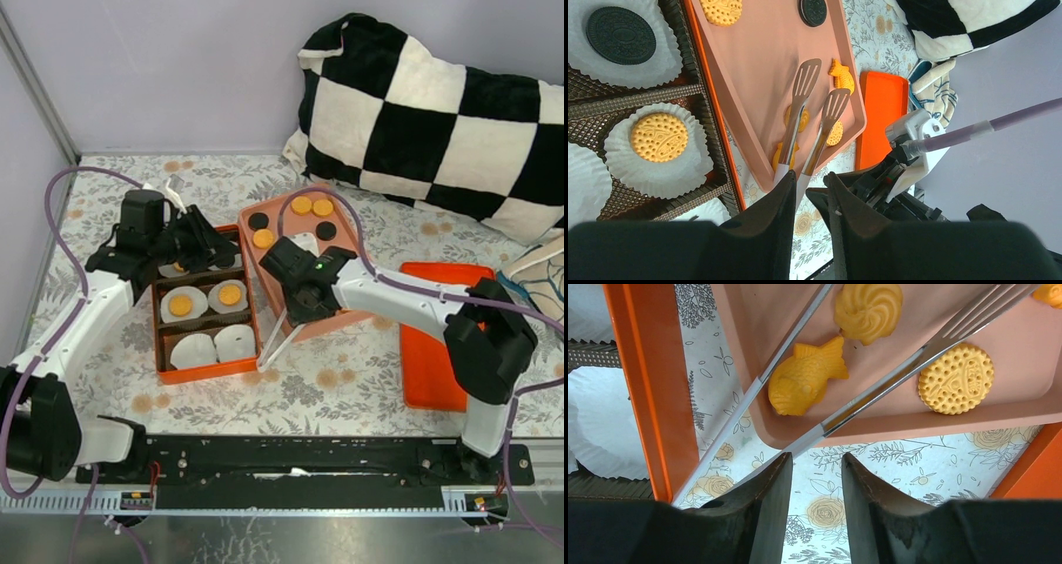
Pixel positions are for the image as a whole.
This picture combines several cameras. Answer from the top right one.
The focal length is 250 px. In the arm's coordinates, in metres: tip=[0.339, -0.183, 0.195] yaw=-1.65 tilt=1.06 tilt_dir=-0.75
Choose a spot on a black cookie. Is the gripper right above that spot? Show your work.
Black cookie: pixel (621, 35)
Going straight down, the gripper lands at: (694, 147)
Offset right in the picture ≈ -0.056 m
Offset up in the picture ≈ 0.100 m
Picture right, in the arm's axes = (cos(yaw), sin(yaw)) = (cos(-1.65), sin(-1.65)) = (-0.079, -0.997)
Picture up, in the arm's axes = (-sin(yaw), cos(yaw)) = (0.997, -0.079)
Move = offset right × picture right + offset up × picture up = -0.056 × (-0.079, -0.997) + 0.100 × (0.997, -0.079) = (0.104, 0.048) m
Goal = tip + move = (0.339, -0.183) + (0.104, 0.048) = (0.443, -0.135) m
Distance to move = √(0.104² + 0.048²) = 0.115 m
Lined up (within 0.02 m)? 0.115 ≥ 0.02, so no
